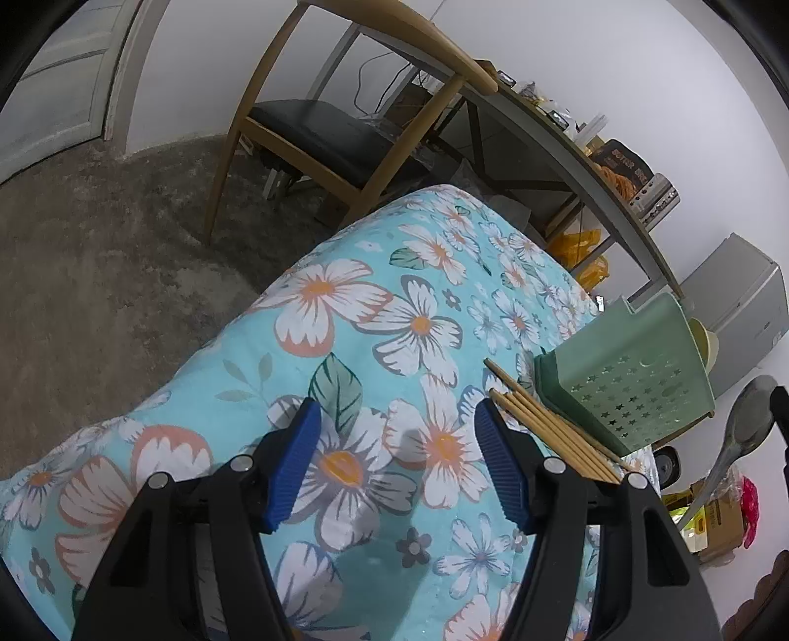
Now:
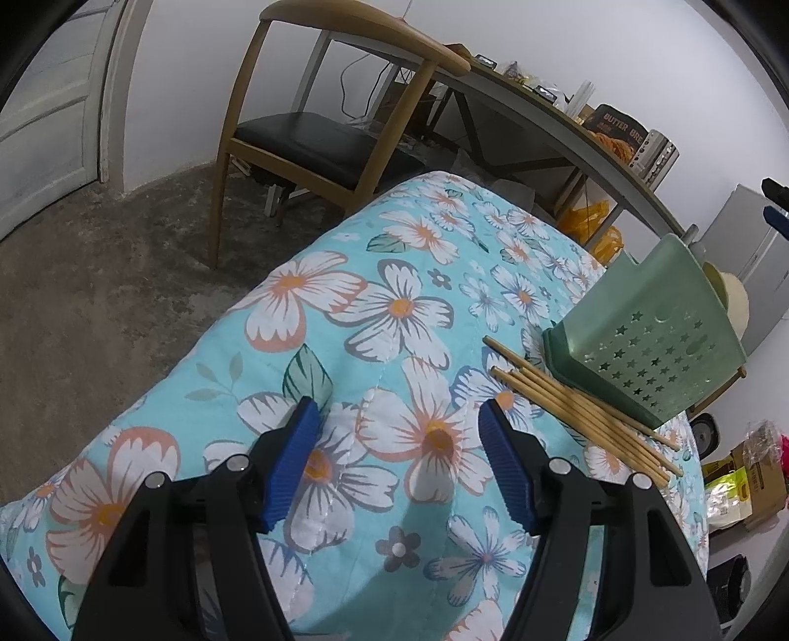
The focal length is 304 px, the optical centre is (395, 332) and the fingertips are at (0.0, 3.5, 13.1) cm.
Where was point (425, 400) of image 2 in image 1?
[437, 414]
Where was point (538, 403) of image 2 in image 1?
[526, 425]
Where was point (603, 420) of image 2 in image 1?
[580, 445]
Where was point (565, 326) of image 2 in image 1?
[556, 357]
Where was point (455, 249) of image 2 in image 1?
[464, 269]
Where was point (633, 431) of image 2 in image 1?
[603, 457]
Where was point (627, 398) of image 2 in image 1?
[602, 427]
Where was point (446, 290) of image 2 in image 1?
[456, 311]
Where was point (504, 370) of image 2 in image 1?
[499, 392]
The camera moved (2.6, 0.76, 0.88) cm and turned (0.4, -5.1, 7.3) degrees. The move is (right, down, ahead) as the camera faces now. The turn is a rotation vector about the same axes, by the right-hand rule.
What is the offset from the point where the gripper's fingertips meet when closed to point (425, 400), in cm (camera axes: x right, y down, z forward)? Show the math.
Match in image 1: (437, 414)
Lens distortion: small
With the camera's turn undone = (437, 414) rotated by (-0.4, 5.1, -7.3) degrees = (476, 410)
Disparity in x = 476 - 425 = 51 px
Pixels from centre = 476 - 395 = 81 px
Depth = (focal length * move right - pixels from centre * move ahead) / disparity = (304 * 2.6 - 81 * 0.88) / 51 = (790.4 - 71.28) / 51 = 719.12 / 51 = 14.1 cm
Right of the camera = (x - centre x) * depth / focal length = (425 - 395) * 14.1 / 304 = 1.4 cm
Down from the camera = (y - centre y) * depth / focal length = (400 - 332) * 14.1 / 304 = 3.2 cm
Offset = (right, down, depth) - fingertips = (1.4, 3.2, 14.1) - (0.0, 3.5, 13.1) = (1.4, -0.3, 1.0) cm
Between the fingers? maybe
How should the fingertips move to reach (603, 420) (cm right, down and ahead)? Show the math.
Match in image 1: (580, 445)
Lens distortion: large, but it has little effect on this depth
With the camera's turn undone = (580, 445) rotated by (-0.4, 5.1, -7.3) degrees = (634, 427)
Disparity in x = 634 - 603 = 31 px
Pixels from centre = 634 - 395 = 239 px
Depth = (focal length * move right - pixels from centre * move ahead) / disparity = (304 * 2.6 - 239 * 0.88) / 31 = (790.4 - 210.32) / 31 = 580.08 / 31 = 18.7 cm
Right of the camera ~ 16.1 cm
Down from the camera ~ 6.8 cm
Offset = (right, down, depth) - fingertips = (16.1, 6.8, 18.7) - (0.0, 3.5, 13.1) = (16.1, 3.3, 5.6) cm
Between the fingers? no
